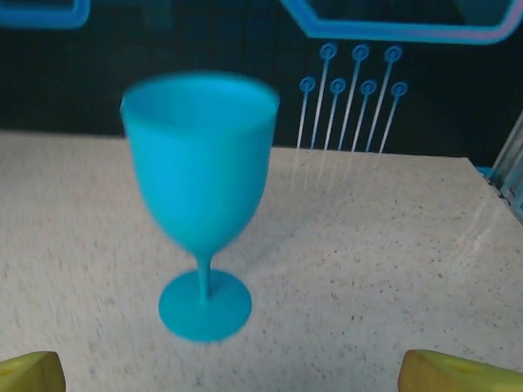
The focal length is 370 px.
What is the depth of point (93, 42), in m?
0.45
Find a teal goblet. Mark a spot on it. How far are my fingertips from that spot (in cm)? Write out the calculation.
Where the fingertips would meet: at (230, 370), depth ≈ 9.3 cm
Teal goblet: at (202, 190), depth ≈ 18.6 cm
Ahead = object depth - fingertip depth = 18.6 - 9.3 = 9.3 cm
Right of the fingertips ≈ -1.3 cm
Down from the fingertips ≈ -5.5 cm
Total distance = √(ahead² + right² + down²) = √(9.3² + (-1.3)² + (-5.5)²) = 10.9 cm
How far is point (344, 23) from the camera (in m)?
0.41
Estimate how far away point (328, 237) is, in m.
0.37
